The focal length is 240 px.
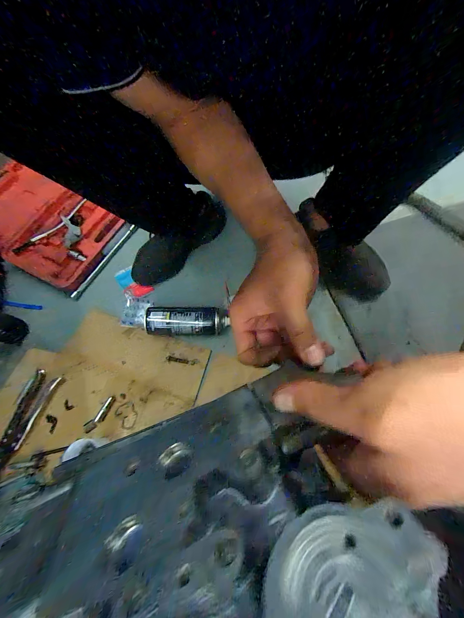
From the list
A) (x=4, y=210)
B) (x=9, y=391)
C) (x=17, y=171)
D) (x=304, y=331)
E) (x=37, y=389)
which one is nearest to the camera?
(x=304, y=331)

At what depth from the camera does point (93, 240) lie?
0.676 meters

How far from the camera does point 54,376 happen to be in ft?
1.715

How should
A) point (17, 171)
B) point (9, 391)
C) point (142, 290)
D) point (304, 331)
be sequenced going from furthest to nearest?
point (17, 171) → point (142, 290) → point (9, 391) → point (304, 331)

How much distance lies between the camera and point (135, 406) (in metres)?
0.509

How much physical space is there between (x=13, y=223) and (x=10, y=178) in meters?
0.192

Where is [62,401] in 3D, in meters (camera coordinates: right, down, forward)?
(-0.358, 0.196, 0.513)

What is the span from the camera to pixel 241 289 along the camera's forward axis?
0.246 meters

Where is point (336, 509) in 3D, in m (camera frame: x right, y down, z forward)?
(0.047, 0.089, 0.108)

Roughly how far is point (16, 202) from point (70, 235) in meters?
0.239

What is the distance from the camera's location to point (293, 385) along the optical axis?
15.7 centimetres

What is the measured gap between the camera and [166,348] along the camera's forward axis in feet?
1.765

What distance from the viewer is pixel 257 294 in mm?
236

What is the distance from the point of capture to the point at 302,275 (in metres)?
0.213

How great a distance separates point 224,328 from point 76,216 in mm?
560

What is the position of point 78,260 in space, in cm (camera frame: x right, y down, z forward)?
(-41.5, -13.2, 65.4)

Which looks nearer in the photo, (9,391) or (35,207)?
(9,391)

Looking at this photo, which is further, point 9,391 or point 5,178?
point 5,178

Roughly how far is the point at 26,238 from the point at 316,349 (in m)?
0.819

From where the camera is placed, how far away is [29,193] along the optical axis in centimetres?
77.8

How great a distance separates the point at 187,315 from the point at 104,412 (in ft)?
0.839

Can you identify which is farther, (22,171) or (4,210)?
(22,171)

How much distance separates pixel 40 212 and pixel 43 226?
0.071 m
